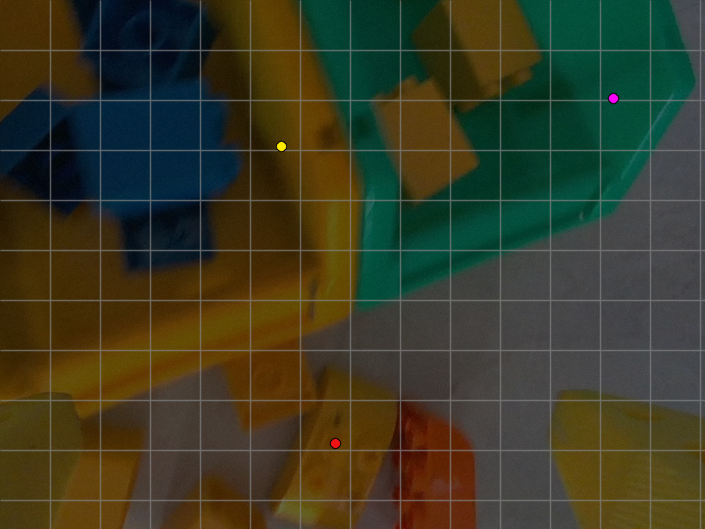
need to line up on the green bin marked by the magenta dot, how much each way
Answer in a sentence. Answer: To point right at the green bin marked by the magenta dot, I need to shift 111 mm right and 40 mm up.
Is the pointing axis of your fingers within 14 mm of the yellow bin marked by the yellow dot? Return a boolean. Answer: false
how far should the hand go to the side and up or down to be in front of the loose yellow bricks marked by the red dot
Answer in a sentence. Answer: The alignment correction needed for the loose yellow bricks marked by the red dot in the gripper frame is 9 mm right and 81 mm down.
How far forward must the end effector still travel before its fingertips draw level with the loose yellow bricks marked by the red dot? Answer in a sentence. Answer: Counting only the direction the gripper points, the loose yellow bricks marked by the red dot is ahead of the jaw tips by 63 mm.
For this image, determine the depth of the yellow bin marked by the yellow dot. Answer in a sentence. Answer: Looking through the camera, the yellow bin marked by the yellow dot is about 156 mm away.
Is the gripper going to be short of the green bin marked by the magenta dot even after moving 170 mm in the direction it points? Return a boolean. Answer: false
